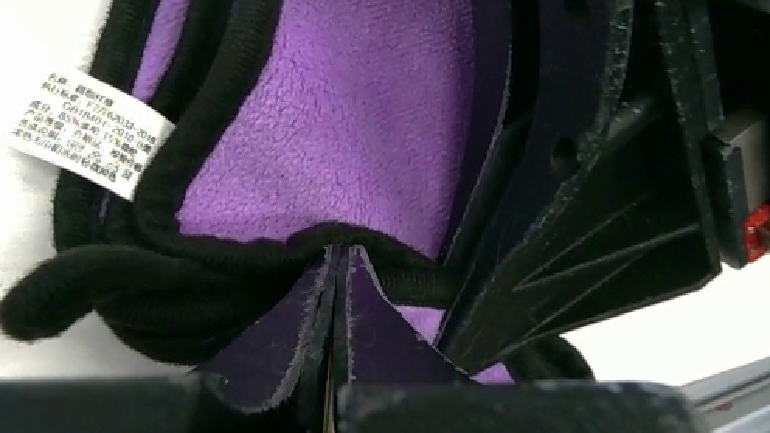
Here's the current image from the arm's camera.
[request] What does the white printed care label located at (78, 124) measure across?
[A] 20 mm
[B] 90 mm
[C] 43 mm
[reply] [A] 20 mm
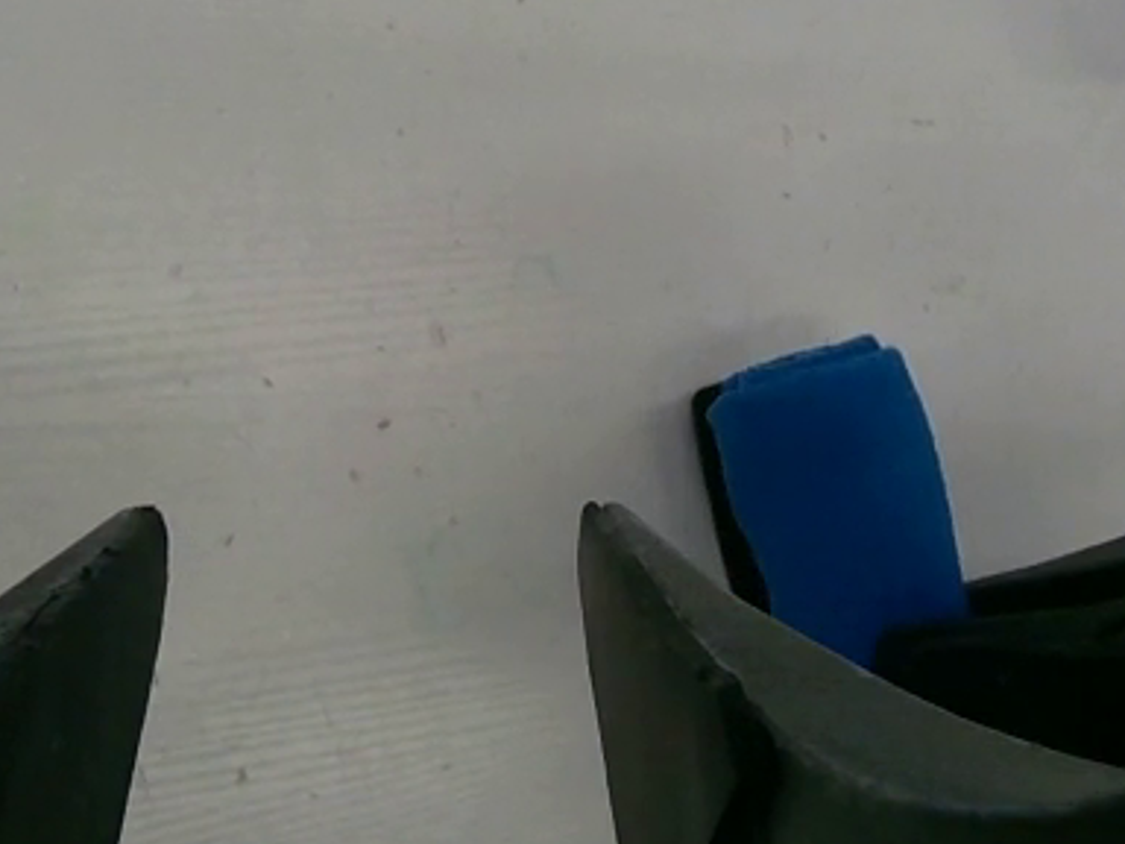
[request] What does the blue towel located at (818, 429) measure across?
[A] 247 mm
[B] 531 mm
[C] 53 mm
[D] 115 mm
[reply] [C] 53 mm
